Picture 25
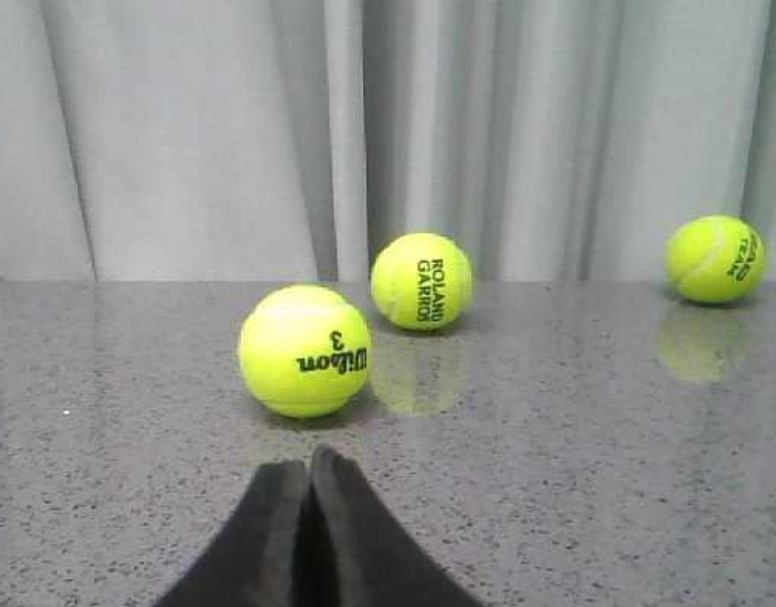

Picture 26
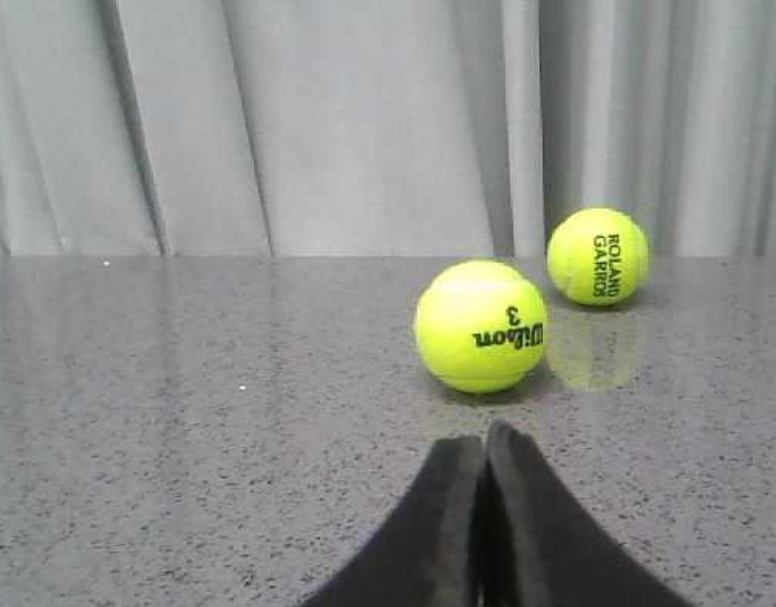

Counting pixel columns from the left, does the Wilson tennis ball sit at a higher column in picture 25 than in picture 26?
no
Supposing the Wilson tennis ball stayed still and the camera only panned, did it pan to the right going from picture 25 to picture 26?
no
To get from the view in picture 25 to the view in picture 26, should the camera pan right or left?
left
